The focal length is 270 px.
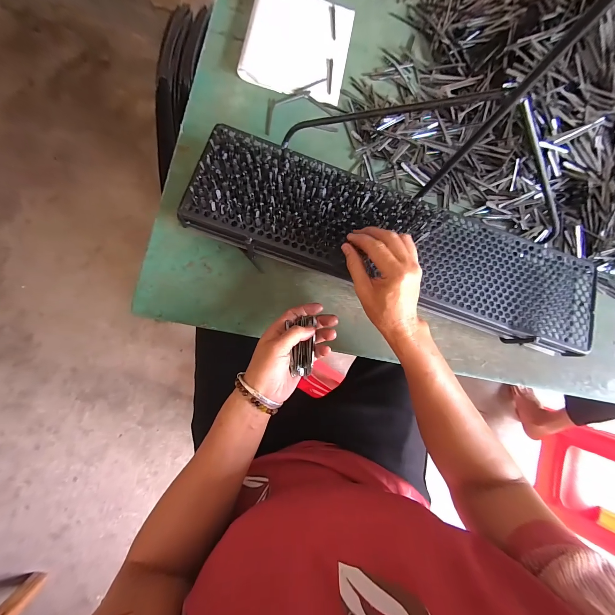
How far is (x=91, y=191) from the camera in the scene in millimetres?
965

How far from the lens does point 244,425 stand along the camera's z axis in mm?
301

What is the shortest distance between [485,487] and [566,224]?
1.538 ft

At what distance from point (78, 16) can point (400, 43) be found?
1.282m

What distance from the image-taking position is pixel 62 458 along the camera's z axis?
34.53 inches

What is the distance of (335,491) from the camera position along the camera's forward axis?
326 mm

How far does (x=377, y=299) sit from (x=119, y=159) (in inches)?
46.98

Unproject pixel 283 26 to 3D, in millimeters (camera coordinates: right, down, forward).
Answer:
(-40, -473, 450)

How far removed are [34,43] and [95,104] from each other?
215mm

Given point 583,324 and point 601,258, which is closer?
point 583,324

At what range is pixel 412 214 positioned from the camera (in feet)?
1.186

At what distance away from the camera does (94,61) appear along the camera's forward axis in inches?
40.63

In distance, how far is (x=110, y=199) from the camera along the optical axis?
102.2 centimetres

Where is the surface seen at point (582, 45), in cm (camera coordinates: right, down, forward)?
(44.0, -42.0, 42.9)

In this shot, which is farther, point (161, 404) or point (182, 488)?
point (161, 404)

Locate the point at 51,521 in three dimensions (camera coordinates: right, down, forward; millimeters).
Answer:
(-827, 691, 866)

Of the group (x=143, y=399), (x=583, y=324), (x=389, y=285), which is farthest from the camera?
(x=143, y=399)

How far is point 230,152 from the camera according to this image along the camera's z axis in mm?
345

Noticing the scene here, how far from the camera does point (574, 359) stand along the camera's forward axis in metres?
0.469

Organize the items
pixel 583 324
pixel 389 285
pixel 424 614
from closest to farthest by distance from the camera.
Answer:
pixel 424 614
pixel 389 285
pixel 583 324

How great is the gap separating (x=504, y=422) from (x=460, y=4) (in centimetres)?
129.8

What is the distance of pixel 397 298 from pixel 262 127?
37.2 cm
